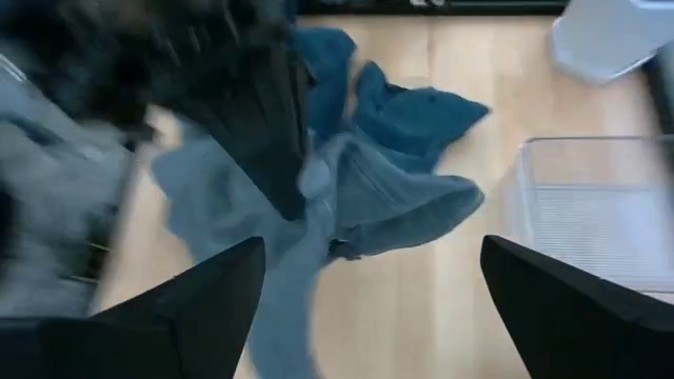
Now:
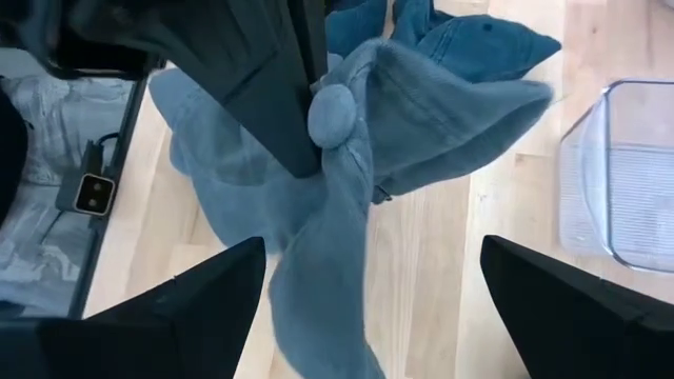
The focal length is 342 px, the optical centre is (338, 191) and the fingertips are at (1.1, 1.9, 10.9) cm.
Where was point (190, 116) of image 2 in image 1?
[186, 188]
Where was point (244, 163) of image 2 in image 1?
[237, 226]
